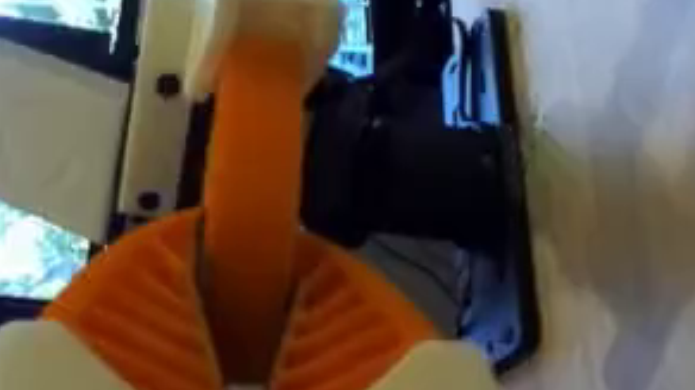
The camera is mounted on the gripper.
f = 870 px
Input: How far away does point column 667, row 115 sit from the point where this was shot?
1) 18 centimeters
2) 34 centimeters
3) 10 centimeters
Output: 2) 34 centimeters
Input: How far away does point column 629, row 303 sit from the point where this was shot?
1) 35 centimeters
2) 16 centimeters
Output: 1) 35 centimeters
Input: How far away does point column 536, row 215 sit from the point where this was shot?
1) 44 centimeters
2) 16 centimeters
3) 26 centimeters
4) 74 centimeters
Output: 1) 44 centimeters
